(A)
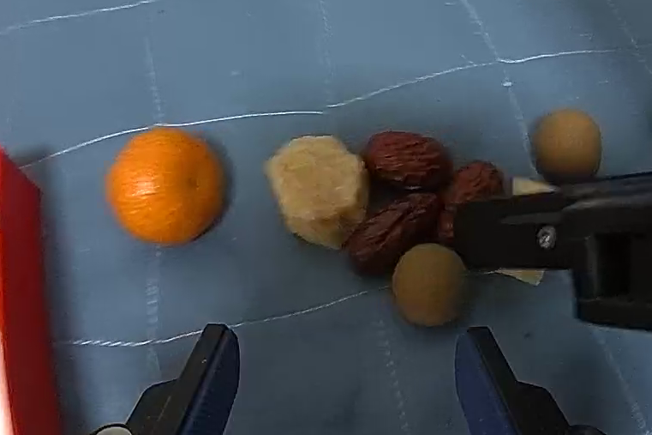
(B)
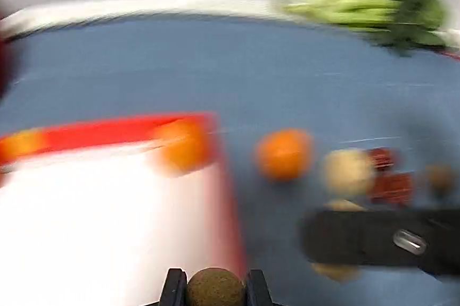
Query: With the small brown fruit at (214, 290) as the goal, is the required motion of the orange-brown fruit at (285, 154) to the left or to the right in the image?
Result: Left.
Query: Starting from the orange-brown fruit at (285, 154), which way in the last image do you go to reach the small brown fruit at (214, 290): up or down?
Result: Down.
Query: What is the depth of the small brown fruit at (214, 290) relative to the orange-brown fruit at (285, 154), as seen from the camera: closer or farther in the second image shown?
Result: Closer.
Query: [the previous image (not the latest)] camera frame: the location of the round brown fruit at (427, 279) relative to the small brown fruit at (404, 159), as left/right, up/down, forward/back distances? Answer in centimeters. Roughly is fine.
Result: Right by 0 centimeters, down by 3 centimeters, back by 2 centimeters.
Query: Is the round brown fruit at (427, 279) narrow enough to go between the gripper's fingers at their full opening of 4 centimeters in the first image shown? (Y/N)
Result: Y.
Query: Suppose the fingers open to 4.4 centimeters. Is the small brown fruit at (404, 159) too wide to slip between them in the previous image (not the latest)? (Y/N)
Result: N.
